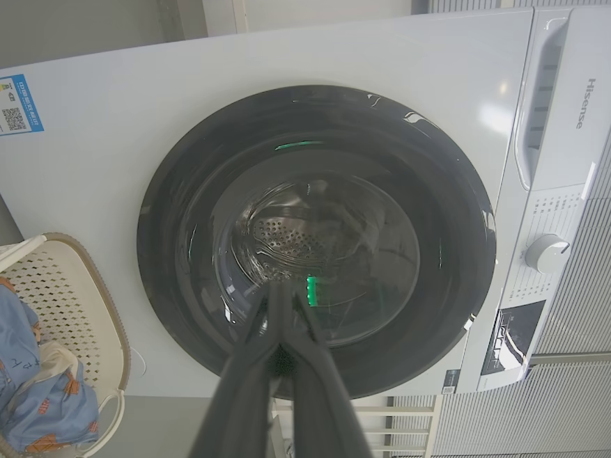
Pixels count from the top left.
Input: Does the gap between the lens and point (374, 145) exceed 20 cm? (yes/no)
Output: Yes
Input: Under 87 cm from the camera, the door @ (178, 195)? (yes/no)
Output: Yes
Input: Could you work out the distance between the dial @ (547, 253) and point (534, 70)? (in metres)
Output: 0.240 m
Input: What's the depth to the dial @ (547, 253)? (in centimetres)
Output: 48.1 cm
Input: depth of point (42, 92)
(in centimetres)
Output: 40.9 cm
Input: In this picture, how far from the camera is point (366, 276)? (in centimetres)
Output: 54.2 cm
